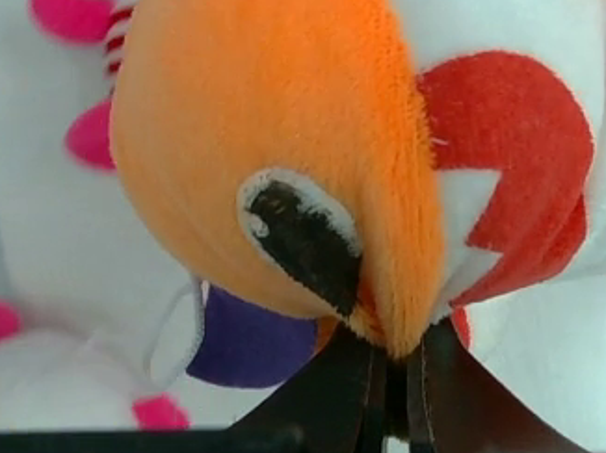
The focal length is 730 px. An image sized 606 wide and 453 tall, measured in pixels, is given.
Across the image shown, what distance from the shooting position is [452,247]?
0.321 feet

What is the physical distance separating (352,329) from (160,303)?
0.318 meters

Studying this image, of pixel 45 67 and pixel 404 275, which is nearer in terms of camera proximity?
pixel 404 275

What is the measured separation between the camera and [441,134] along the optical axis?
9.3 cm

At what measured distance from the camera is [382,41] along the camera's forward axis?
9.1cm

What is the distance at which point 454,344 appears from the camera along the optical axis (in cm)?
10.7

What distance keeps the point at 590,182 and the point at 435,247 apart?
33mm

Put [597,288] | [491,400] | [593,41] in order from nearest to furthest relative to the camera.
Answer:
[491,400] → [593,41] → [597,288]

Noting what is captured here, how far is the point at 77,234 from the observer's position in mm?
420

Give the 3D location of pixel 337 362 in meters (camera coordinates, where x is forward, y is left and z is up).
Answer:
(0.102, -0.005, -0.019)

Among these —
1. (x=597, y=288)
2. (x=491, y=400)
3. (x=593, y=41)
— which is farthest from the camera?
(x=597, y=288)

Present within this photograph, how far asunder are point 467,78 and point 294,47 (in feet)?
0.075

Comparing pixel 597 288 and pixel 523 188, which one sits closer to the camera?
pixel 523 188

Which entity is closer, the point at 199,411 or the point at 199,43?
the point at 199,43

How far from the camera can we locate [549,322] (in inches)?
16.18

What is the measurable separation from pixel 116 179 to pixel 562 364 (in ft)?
0.908

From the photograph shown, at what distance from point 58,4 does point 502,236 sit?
30.5 centimetres

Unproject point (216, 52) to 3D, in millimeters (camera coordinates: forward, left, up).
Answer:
(98, 11, 23)

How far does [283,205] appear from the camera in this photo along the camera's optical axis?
0.318 feet

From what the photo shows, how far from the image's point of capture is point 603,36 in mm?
110

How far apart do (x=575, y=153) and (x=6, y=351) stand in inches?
12.84

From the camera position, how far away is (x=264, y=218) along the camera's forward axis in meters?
0.098

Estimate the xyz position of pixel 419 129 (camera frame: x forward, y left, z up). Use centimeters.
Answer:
(9.2, -1.5, 1.2)
